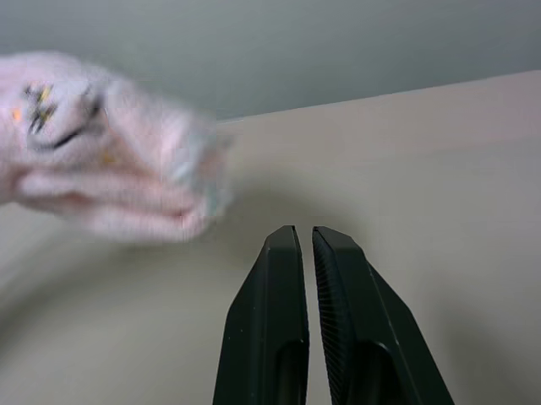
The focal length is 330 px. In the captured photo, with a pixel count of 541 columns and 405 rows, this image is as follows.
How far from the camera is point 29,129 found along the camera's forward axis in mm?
162

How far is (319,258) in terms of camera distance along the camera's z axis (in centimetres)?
8.3

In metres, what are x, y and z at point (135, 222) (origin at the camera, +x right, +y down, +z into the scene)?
(-0.071, 0.011, 0.182)

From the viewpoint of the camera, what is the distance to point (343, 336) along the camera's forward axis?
63mm

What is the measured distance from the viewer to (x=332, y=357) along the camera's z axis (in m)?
0.07

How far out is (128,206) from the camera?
180 millimetres

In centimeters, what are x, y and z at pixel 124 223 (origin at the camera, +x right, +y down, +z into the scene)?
(-7.8, 1.2, 18.3)

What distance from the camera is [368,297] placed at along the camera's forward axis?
6.6 centimetres

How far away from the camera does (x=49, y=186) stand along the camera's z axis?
0.17 metres

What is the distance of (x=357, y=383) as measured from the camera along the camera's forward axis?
6.2 cm

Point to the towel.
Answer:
[101, 143]
